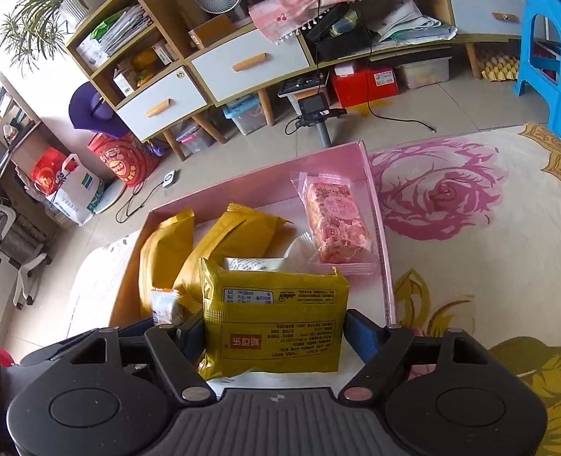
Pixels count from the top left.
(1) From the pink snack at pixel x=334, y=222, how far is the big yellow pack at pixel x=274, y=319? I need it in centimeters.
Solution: 10.1
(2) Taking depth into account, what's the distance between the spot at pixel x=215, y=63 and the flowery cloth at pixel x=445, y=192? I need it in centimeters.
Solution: 89.4
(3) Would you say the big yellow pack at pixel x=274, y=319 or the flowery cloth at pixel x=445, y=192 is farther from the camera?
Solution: flowery cloth
